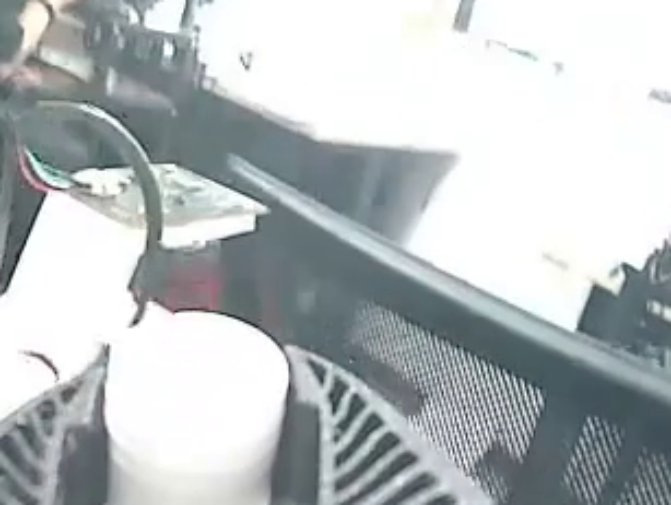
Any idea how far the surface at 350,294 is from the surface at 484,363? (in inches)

About 3.9 in

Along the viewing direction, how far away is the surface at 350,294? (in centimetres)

About 65.5 cm

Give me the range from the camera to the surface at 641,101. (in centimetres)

About 244.0 cm

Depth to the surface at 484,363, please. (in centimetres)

About 61.1 cm

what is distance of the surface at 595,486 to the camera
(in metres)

About 0.587 m

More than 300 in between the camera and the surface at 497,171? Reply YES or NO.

NO

